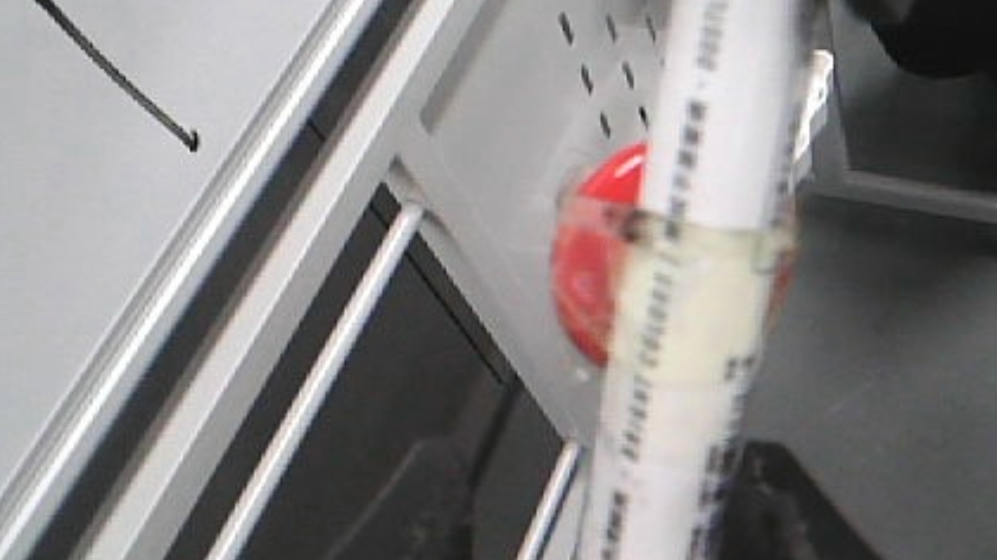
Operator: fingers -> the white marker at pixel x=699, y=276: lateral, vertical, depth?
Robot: Right by 9 mm; up by 31 mm; back by 9 mm.
